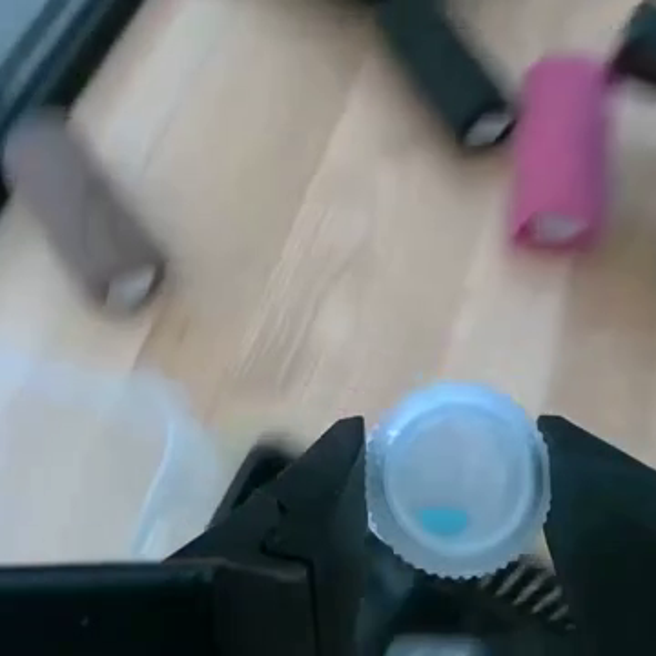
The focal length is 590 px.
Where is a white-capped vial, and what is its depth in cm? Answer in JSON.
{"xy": [452, 478], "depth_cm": 9.6}
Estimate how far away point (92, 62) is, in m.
0.350
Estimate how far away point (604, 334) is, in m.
0.267
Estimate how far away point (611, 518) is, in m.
0.074
